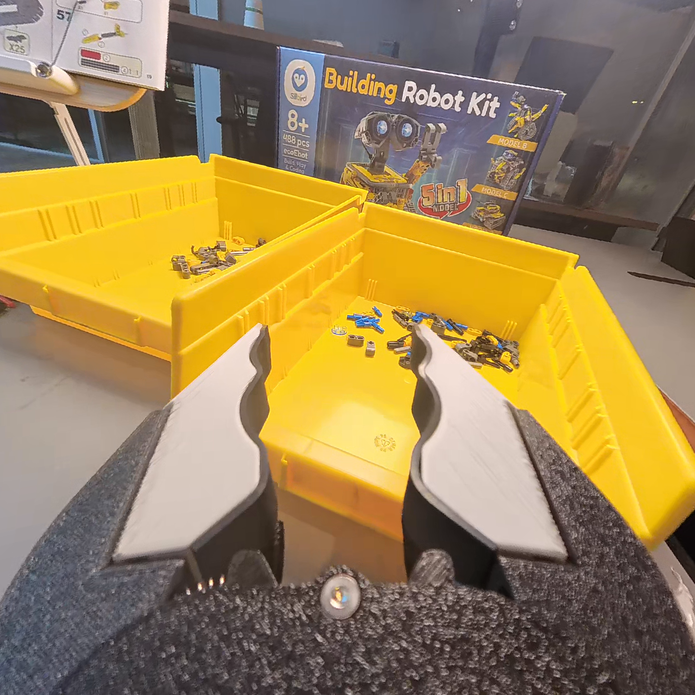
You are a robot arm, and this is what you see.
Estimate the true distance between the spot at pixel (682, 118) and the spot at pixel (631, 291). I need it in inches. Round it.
168 inches.

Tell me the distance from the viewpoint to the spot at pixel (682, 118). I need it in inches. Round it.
128 inches.

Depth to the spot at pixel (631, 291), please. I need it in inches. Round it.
16 inches.

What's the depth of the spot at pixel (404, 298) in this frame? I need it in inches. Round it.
16 inches.

